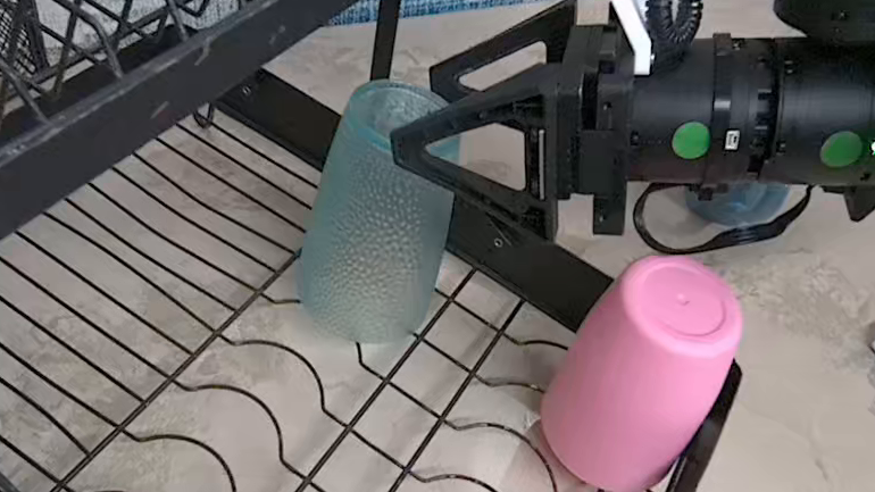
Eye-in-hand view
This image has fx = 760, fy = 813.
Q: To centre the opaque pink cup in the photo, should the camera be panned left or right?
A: Right
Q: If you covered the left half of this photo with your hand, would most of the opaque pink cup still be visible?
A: Yes
